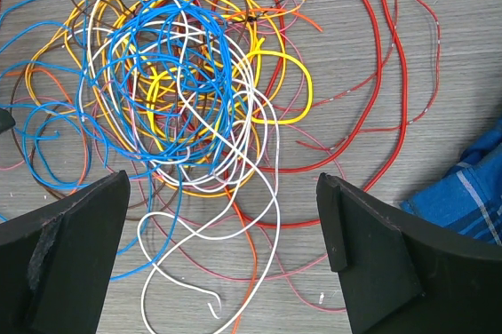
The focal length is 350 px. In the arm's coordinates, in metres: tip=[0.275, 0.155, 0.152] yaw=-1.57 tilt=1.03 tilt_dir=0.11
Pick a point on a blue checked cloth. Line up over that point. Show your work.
Blue checked cloth: pixel (470, 202)
Spot straight below the gripper: (257, 189)
Offset right in the image: about 0.145 m
Offset up in the image: about -0.009 m
Image right, in the arm's axes = (cos(yaw), sin(yaw)) = (cos(-1.57), sin(-1.57)) = (0.001, -1.000)
Image up, in the arm's axes = (-sin(yaw), cos(yaw)) = (1.000, 0.001)
Move = offset right * image right + offset up * image up = 0.145 * (0.001, -1.000) + (-0.009) * (1.000, 0.001) = (-0.009, -0.145) m
Goal = tip + move = (0.275, 0.155) + (-0.009, -0.145) = (0.266, 0.010) m
Length of the move = sqrt((-0.009)^2 + (-0.145)^2) = 0.145 m
Lined up already (within 0.02 m)? 0.145 >= 0.02, so no
